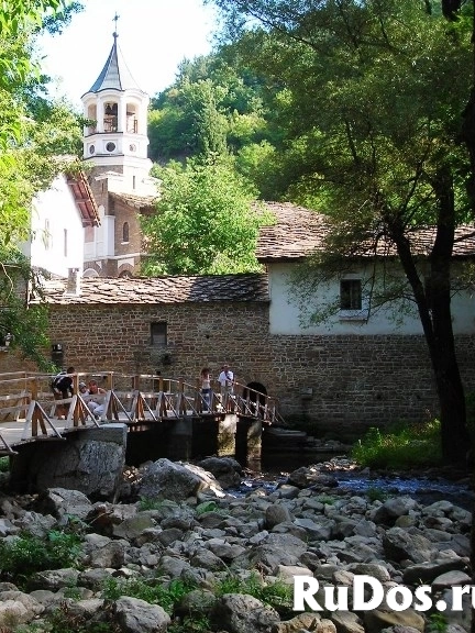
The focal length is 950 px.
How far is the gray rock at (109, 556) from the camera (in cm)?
947.7
